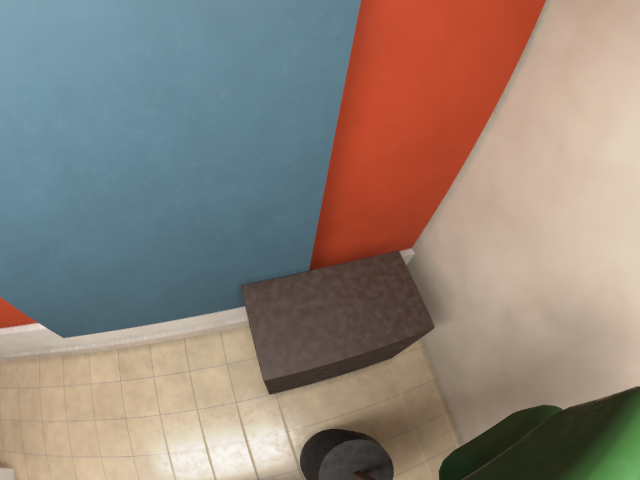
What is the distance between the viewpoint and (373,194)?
1.52 m

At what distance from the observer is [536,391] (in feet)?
4.04

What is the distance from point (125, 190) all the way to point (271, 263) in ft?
2.79

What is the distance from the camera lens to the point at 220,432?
1816mm

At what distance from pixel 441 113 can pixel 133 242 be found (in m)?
1.39

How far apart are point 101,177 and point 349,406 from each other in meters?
2.10

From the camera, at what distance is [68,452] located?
142.6 cm

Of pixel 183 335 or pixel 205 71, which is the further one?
pixel 183 335

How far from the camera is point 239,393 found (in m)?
2.00

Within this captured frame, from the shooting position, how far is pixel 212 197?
3.457 feet

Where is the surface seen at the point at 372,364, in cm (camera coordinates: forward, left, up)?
(220.0, -40.0, -94.9)

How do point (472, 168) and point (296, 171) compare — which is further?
point (472, 168)

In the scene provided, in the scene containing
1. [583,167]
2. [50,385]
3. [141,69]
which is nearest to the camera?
[141,69]

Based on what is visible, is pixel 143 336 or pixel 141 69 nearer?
pixel 141 69

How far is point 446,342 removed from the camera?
6.702ft

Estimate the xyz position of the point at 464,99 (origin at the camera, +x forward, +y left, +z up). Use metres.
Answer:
(1.127, -0.618, 0.601)

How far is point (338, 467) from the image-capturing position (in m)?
1.21

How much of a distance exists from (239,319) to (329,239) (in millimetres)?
997

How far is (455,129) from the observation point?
1.27 metres

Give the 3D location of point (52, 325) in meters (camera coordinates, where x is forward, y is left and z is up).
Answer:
(1.390, 1.705, -0.545)

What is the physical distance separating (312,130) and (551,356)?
150.0 cm

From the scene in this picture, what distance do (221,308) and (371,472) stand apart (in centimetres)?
130.3

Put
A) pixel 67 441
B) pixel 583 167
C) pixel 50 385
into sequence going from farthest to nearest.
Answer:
pixel 50 385 > pixel 67 441 > pixel 583 167
